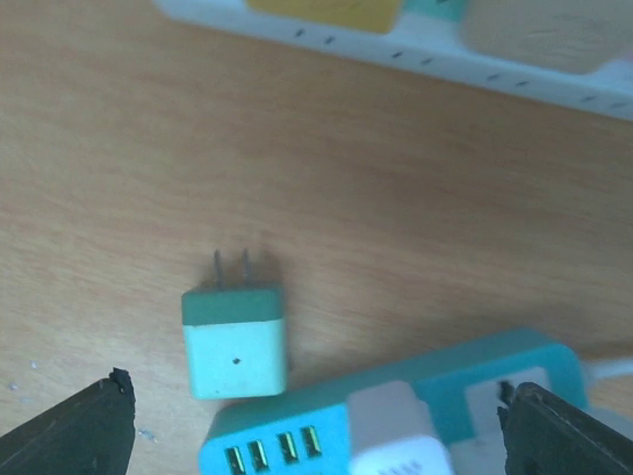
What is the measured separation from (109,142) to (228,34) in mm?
73

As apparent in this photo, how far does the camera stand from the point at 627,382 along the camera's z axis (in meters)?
0.212

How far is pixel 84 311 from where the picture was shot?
0.680 ft

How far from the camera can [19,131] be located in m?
0.206

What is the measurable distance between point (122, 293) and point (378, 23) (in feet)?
0.515

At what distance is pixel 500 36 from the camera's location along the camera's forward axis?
0.159m

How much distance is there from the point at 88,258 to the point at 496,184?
7.47 inches

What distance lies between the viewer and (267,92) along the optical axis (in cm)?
20.8

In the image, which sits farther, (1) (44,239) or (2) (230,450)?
(1) (44,239)

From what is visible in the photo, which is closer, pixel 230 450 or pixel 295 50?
pixel 230 450

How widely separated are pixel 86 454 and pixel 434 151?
18.0cm

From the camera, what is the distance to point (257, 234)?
0.208 meters

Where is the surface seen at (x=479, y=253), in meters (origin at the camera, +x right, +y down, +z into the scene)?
(0.075, 0.007, 0.210)

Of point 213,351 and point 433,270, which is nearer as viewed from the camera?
point 213,351

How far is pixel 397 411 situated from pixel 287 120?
0.131 m

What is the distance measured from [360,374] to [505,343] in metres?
0.065

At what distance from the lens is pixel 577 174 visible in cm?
21.0

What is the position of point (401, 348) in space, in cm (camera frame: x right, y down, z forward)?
(3.9, 5.1, 21.0)

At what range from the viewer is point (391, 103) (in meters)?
0.209

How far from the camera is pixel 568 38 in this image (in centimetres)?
15.0

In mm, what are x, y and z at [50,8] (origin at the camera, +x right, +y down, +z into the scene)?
(-120, -104, 206)
